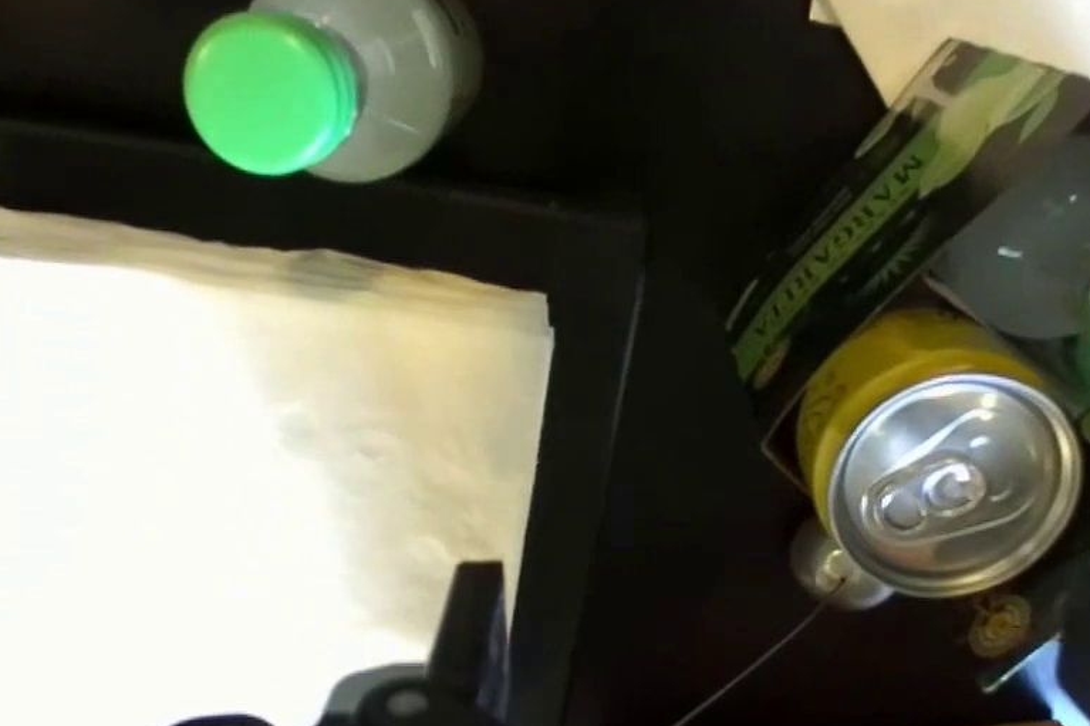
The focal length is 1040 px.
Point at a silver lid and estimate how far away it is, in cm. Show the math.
Position in the image: (958, 463)
Edges: (868, 572), (1044, 396)
Span in pixels = √((1044 − 868)² + (572 − 396)²) = 249 px
True span ≈ 5.5 cm
Depth = focal length × true span ÷ span in pixels = 1040 × 5.5 ÷ 249 = 23.0 cm
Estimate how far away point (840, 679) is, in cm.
42.0
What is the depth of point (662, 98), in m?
0.33
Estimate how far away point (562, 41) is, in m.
0.32
